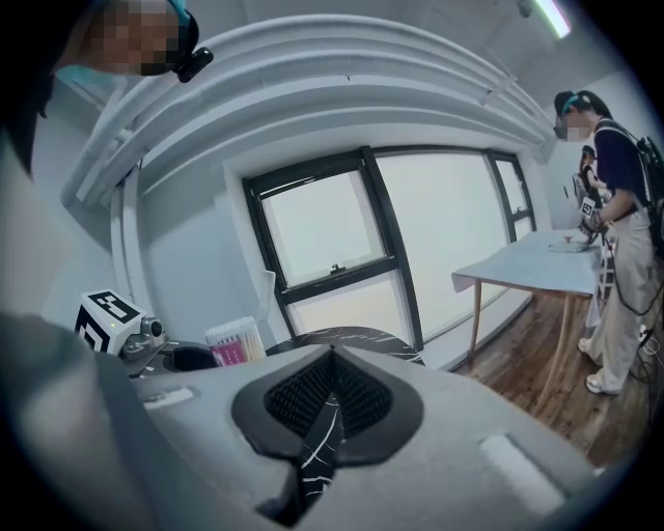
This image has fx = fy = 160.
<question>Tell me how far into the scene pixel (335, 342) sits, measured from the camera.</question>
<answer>0.650m</answer>
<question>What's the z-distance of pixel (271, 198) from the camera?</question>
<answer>1.058m</answer>
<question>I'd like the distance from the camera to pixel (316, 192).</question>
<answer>1.089m</answer>
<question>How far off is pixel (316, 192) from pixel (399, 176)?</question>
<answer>0.704m</answer>
